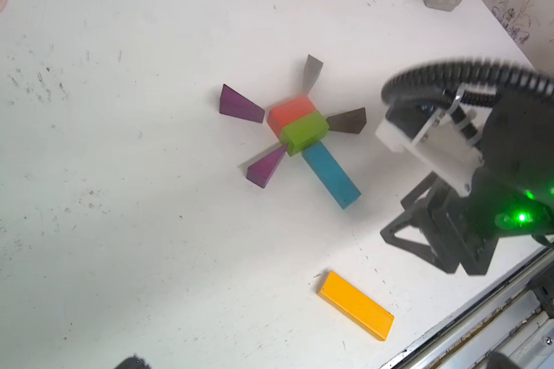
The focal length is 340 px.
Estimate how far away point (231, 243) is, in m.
0.39
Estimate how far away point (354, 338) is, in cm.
39.0
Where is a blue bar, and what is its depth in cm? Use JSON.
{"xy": [327, 169], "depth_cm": 46.3}
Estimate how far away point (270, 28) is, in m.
0.54
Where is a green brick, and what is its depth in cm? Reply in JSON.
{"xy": [303, 133], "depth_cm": 44.9}
